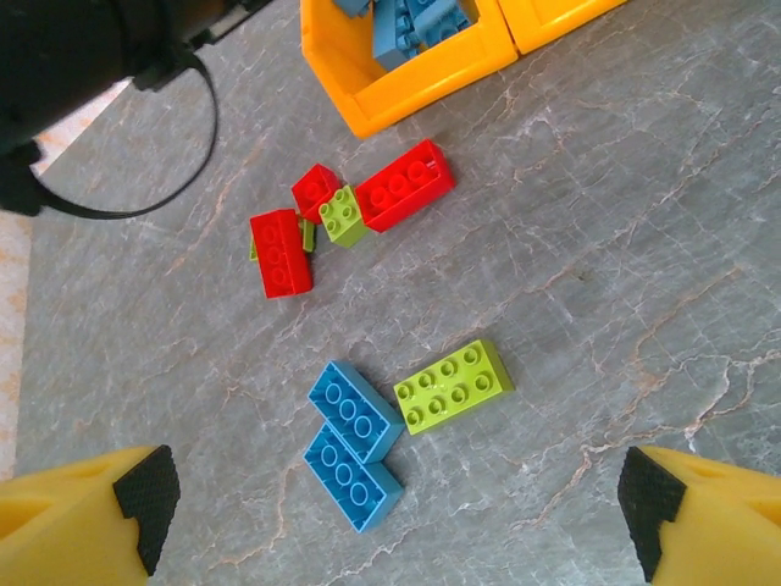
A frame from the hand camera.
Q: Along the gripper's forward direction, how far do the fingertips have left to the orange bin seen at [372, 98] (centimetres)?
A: Approx. 27.1 cm
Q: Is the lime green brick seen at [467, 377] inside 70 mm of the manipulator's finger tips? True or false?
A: False
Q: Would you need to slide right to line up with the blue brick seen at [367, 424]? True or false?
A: False
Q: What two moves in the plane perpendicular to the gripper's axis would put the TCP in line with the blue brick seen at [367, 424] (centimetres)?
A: Left: 1.8 cm, down: 13.8 cm
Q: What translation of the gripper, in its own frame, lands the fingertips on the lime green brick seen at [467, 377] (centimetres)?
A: Right: 4.0 cm, down: 8.8 cm, forward: 14.9 cm
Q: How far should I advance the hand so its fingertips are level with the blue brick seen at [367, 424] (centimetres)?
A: Approx. 16.7 cm
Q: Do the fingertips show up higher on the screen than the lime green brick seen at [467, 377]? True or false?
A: False
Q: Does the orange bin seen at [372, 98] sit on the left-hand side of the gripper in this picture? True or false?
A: True
